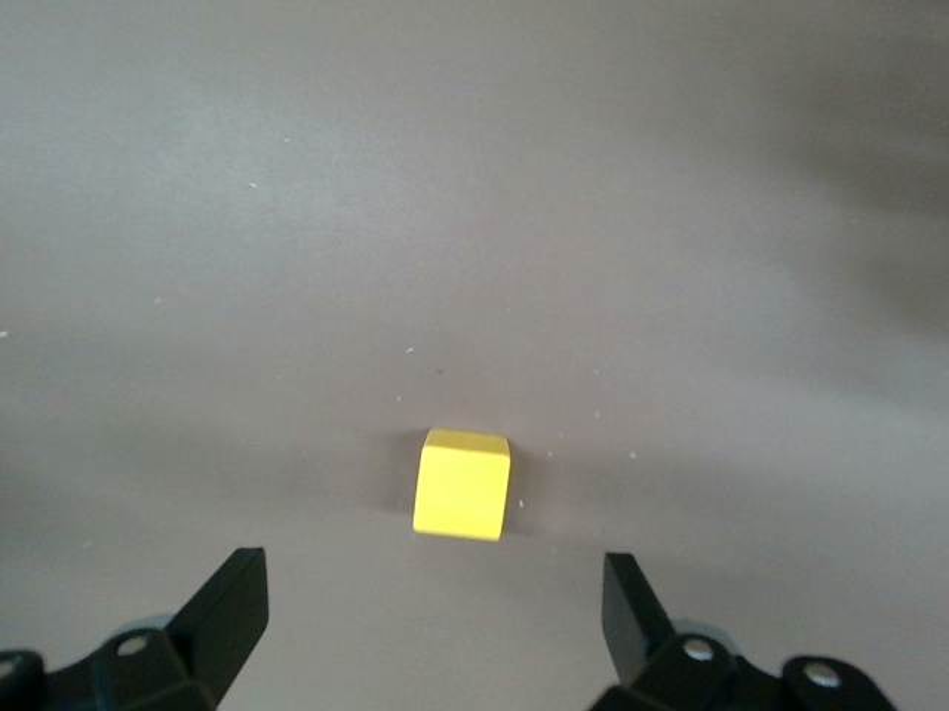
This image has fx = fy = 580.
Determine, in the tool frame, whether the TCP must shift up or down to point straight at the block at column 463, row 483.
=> down
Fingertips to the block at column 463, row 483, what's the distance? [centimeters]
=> about 15.5cm
